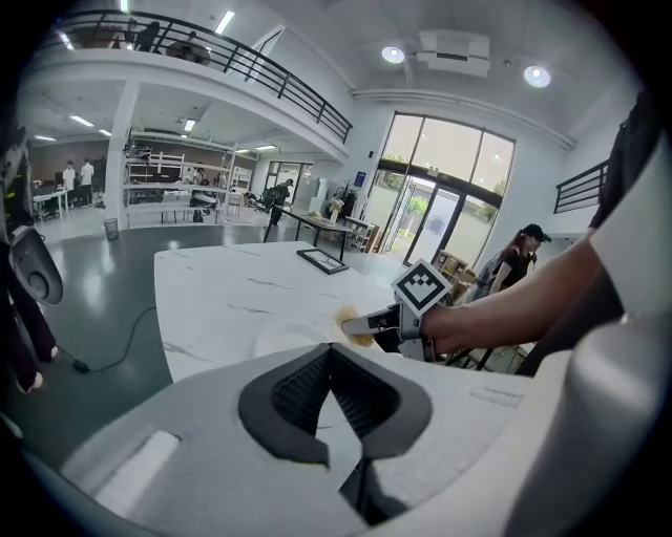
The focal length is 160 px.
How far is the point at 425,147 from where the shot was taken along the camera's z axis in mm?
3544

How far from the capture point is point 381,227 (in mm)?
4676

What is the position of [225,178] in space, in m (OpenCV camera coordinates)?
(-2.475, -2.010, 2.971)

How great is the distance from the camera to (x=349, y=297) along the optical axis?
0.527 metres

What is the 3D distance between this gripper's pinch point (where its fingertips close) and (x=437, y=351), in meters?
0.205

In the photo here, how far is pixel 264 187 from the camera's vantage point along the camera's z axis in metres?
5.596

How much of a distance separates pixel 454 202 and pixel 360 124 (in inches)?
152.14

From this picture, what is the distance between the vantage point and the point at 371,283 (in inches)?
26.92

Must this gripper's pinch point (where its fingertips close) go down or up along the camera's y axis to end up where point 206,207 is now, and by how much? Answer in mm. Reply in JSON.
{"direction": "up", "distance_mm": 1204}

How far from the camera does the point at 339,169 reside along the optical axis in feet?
15.754

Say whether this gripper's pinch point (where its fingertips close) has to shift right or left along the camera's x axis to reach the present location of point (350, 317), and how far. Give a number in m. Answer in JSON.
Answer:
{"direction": "right", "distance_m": 0.026}

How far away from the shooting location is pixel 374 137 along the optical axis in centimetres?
406.8

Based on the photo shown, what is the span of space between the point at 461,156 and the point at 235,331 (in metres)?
5.594

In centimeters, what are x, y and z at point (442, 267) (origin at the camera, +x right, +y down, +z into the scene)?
(255.2, 5.2, 325.7)

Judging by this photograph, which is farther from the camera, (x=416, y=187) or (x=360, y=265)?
(x=416, y=187)

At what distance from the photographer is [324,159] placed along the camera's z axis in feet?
16.424

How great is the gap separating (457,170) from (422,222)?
179.6cm

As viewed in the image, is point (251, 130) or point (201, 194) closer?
point (201, 194)

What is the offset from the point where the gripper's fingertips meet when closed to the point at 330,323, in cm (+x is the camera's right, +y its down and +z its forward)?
(-1.4, 9.2, 27.5)

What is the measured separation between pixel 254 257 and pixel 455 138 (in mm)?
5701

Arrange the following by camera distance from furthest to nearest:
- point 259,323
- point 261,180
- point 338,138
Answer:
1. point 261,180
2. point 338,138
3. point 259,323

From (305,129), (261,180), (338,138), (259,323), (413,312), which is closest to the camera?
(413,312)

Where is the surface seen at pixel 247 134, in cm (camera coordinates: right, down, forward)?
(-273.2, -420.6, 383.6)

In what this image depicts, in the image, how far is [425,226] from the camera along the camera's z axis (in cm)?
399.1

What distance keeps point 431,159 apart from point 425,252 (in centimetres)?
266.3

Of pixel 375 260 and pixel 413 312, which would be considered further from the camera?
pixel 375 260

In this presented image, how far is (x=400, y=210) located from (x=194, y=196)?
5120mm
